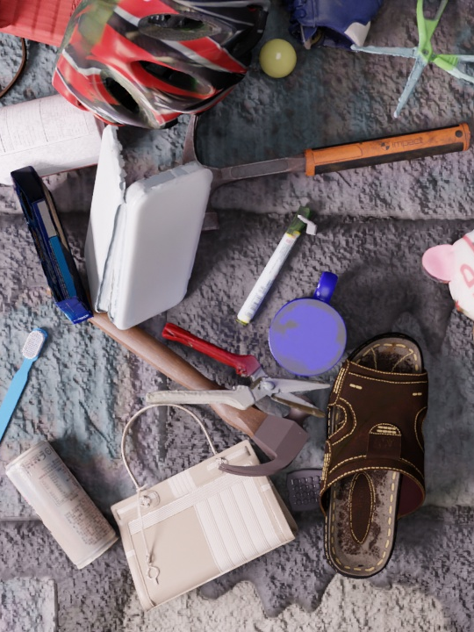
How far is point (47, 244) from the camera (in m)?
0.82
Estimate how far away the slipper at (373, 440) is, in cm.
85.9
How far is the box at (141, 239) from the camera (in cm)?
80.2
